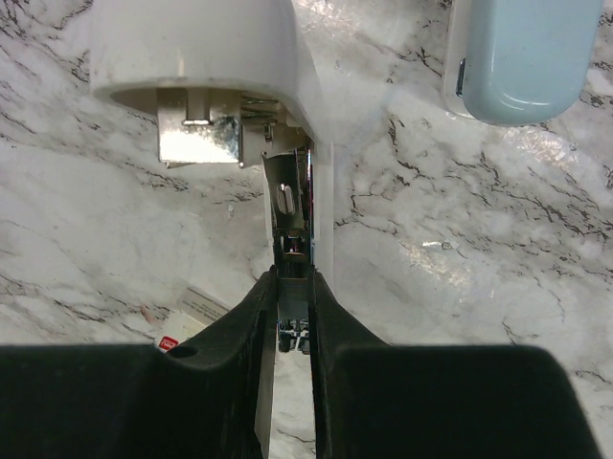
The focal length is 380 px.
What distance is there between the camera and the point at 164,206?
18.0 cm

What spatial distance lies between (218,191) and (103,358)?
14.5 cm

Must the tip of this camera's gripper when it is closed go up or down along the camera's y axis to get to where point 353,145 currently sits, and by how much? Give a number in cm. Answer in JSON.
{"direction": "up", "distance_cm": 5.6}

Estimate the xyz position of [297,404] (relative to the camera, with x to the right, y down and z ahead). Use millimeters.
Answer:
(-7, 101, 219)

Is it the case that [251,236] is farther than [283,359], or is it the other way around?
[283,359]

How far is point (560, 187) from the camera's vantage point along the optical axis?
15.5cm

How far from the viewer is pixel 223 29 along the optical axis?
65mm

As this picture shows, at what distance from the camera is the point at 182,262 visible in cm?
19.1

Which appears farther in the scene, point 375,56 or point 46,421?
point 375,56

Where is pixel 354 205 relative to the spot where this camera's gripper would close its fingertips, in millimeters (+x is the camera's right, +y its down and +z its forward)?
(27, -31, 19)

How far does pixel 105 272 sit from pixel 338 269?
124mm

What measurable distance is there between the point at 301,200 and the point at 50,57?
0.422ft

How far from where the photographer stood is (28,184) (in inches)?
7.26

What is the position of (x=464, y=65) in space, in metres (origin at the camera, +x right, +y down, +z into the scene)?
(0.056, -0.060, 0.134)

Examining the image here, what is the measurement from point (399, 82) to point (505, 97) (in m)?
0.05

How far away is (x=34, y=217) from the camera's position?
0.629 feet

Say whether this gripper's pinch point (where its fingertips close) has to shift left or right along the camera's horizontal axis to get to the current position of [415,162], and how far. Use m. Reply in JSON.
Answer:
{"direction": "right", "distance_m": 0.051}

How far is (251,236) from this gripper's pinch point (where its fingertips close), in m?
0.04

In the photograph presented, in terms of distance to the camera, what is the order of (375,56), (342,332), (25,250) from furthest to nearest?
(25,250) > (375,56) > (342,332)

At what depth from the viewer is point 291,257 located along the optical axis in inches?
5.83

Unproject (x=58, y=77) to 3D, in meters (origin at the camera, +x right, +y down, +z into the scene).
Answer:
(-0.109, -0.067, 0.162)

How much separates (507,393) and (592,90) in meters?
0.16

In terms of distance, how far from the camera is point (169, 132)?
7.3cm

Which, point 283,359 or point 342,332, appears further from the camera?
point 283,359

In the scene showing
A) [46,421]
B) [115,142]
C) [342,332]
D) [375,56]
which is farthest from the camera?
[115,142]

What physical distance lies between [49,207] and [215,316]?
10.1 centimetres

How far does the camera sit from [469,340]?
0.19 meters
